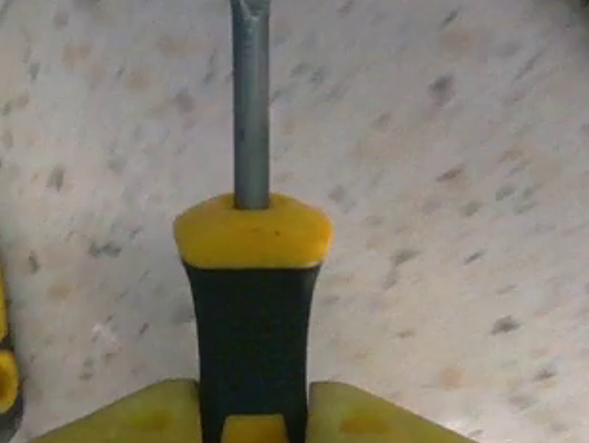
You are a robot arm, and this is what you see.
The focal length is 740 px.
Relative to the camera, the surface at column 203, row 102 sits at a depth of 10.6 cm.
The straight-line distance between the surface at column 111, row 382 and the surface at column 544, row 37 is 8.2 cm.
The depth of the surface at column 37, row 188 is 11.0 cm.
